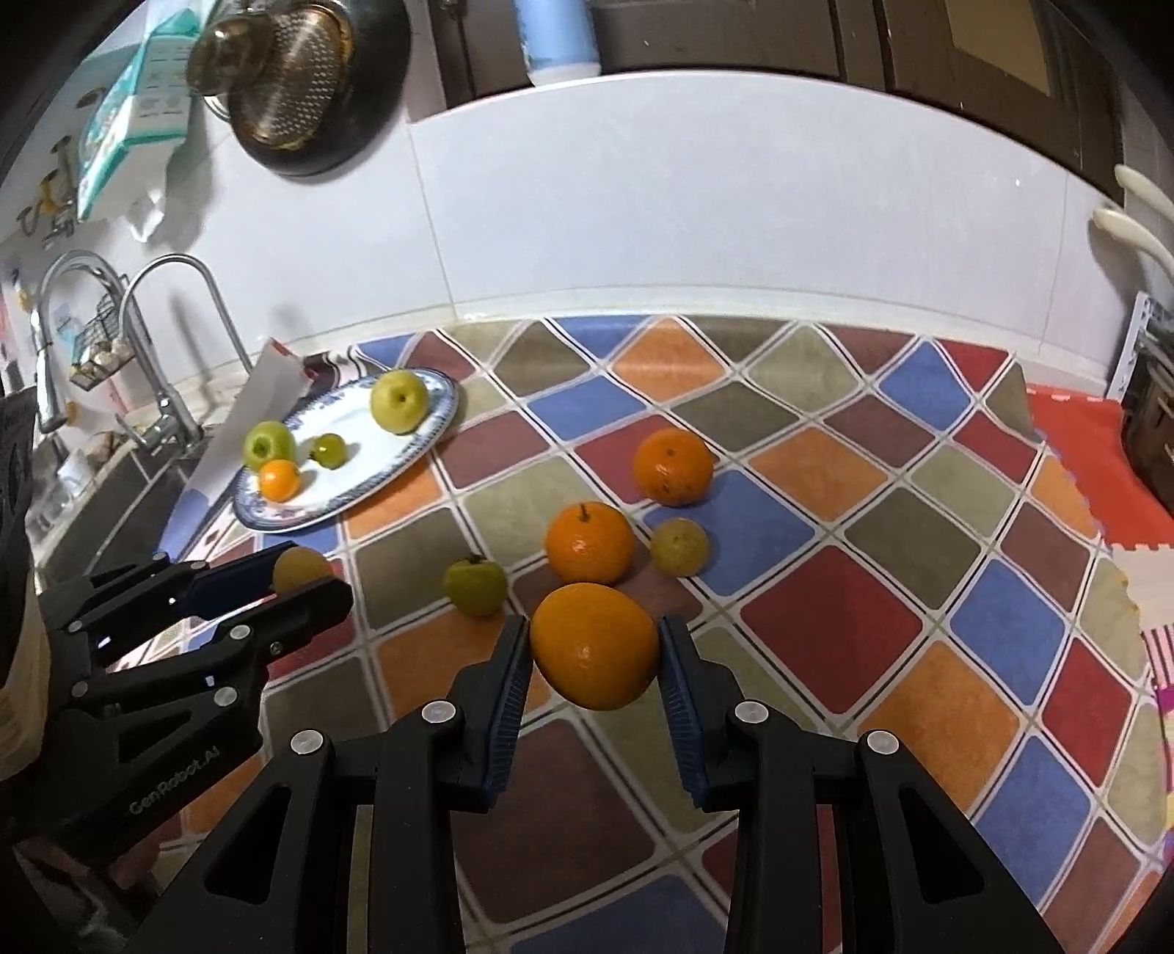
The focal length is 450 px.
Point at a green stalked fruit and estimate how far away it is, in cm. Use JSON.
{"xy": [475, 584], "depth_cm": 19.7}
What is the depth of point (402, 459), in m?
0.29
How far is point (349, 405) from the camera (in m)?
0.39
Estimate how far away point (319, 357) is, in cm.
42.4
